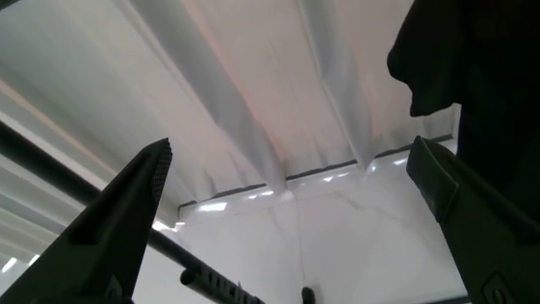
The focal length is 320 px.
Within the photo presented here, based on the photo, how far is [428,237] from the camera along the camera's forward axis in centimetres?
107.7

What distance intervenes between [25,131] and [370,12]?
1.16 meters

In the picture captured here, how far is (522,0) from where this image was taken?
0.895 ft

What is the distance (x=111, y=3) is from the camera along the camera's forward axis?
81.0 cm

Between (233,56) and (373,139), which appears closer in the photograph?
(233,56)

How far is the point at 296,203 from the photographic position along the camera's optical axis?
1.35m

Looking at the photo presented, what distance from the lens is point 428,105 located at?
1.352ft

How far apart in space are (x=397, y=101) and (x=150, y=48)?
87.3 centimetres

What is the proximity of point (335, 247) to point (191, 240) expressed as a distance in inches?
26.31

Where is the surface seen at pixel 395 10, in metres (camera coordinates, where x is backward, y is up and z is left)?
(-0.920, 0.419, -0.369)

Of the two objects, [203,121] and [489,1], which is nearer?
[489,1]

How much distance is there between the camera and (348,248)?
1154 millimetres

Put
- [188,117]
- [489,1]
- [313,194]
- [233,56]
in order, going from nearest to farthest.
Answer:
1. [489,1]
2. [233,56]
3. [188,117]
4. [313,194]

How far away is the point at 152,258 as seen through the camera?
56.52 inches

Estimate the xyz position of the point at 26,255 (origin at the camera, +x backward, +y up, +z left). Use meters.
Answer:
(-1.662, -0.571, 1.342)

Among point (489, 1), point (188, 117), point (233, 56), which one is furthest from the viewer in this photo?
point (188, 117)

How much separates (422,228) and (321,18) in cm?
79.4

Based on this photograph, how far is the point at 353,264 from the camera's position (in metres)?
1.11

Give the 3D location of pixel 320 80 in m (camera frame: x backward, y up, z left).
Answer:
(-1.089, 0.249, -0.174)

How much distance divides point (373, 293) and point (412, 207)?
0.35 metres

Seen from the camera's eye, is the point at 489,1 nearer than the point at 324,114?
Yes

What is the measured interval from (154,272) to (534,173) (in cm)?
142.1

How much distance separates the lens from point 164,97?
1.08 metres
